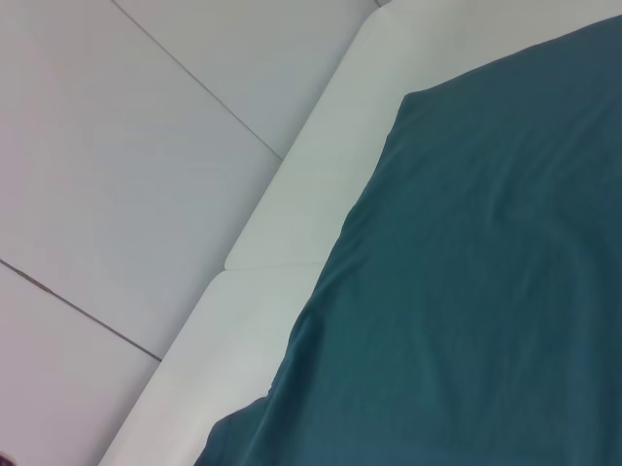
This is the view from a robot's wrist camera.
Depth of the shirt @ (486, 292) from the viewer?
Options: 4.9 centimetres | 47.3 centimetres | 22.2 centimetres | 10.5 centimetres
47.3 centimetres
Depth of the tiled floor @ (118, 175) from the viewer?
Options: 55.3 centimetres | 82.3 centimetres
82.3 centimetres
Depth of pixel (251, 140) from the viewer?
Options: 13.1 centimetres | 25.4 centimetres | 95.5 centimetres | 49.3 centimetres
95.5 centimetres
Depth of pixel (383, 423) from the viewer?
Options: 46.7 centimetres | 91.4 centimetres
46.7 centimetres
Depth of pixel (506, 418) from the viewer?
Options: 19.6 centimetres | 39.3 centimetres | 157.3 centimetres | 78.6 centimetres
39.3 centimetres
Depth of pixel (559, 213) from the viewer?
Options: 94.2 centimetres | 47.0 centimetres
47.0 centimetres
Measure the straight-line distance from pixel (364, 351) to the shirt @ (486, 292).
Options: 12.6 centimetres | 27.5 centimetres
12.6 centimetres
